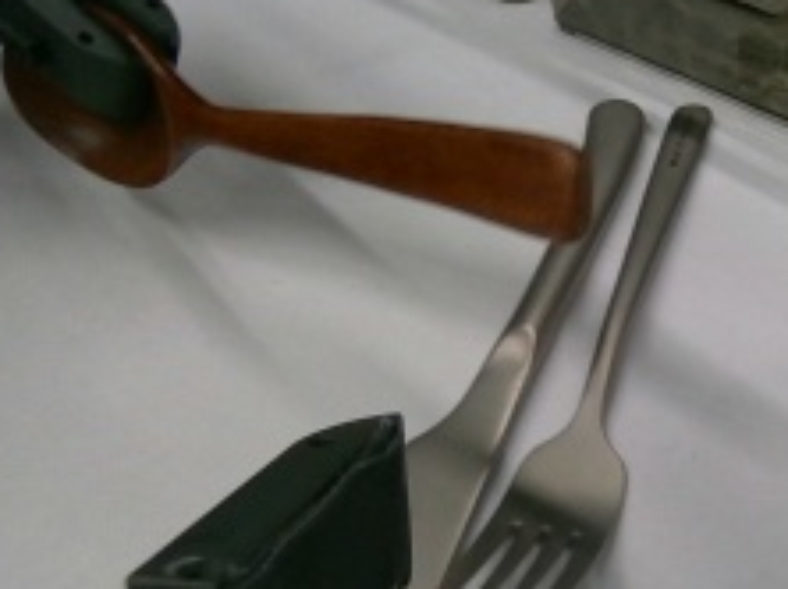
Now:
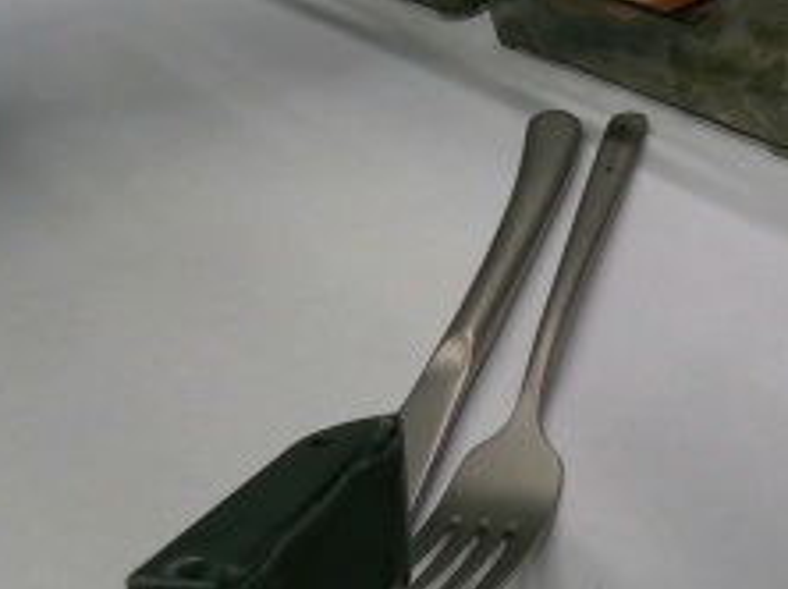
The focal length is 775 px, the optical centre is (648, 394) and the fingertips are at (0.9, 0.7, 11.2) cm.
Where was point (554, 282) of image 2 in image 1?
[617, 279]
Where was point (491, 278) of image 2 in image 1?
[552, 272]
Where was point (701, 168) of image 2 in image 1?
[768, 166]
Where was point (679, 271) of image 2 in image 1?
[746, 272]
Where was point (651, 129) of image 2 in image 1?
[715, 123]
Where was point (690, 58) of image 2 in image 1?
[760, 51]
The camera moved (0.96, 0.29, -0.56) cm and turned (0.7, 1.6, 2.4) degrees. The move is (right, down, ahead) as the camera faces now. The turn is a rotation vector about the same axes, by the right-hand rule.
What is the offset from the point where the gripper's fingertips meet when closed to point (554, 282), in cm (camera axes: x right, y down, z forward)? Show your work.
In image 1: (617, 279)
Lens distortion: small
Corrected for the turn = (617, 279) rotated by (-0.7, -1.6, -2.4) degrees = (591, 290)
Shift in x = 591 - 554 = 37 px
Pixels from centre = 591 - 648 = -57 px
Depth = (focal length * move right - pixels from centre * move ahead) / shift = (775 * 0.96 - (-57) * (-0.56)) / 37 = (744 - 31.92) / 37 = 712.08 / 37 = 19.2 cm
Right of the camera = (x - centre x) * depth / focal length = (554 - 648) * 19.2 / 775 = -2.3 cm
Down from the camera = (y - centre y) * depth / focal length = (282 - 394) * 19.2 / 775 = -2.8 cm
From the fingertips = (right, down, depth) - fingertips = (-2.3, -2.8, 19.2) - (0.9, 0.7, 11.2) = (-3.2, -3.5, 8.0) cm
Would the fingertips close on that exact spot? no
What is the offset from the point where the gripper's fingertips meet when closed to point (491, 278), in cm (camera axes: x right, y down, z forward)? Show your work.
In image 1: (552, 272)
Lens distortion: small
Corrected for the turn = (552, 272) rotated by (-0.7, -1.6, -2.4) degrees = (525, 286)
Shift in x = 525 - 491 = 34 px
Pixels from centre = 525 - 648 = -123 px
Depth = (focal length * move right - pixels from centre * move ahead) / shift = (775 * 0.96 - (-123) * (-0.56)) / 34 = (744 - 68.88) / 34 = 675.12 / 34 = 19.9 cm
Right of the camera = (x - centre x) * depth / focal length = (491 - 648) * 19.9 / 775 = -4.0 cm
Down from the camera = (y - centre y) * depth / focal length = (278 - 394) * 19.9 / 775 = -3.0 cm
From the fingertips = (right, down, depth) - fingertips = (-4.0, -3.0, 19.9) - (0.9, 0.7, 11.2) = (-4.9, -3.7, 8.7) cm
Would the fingertips close on that exact spot? no
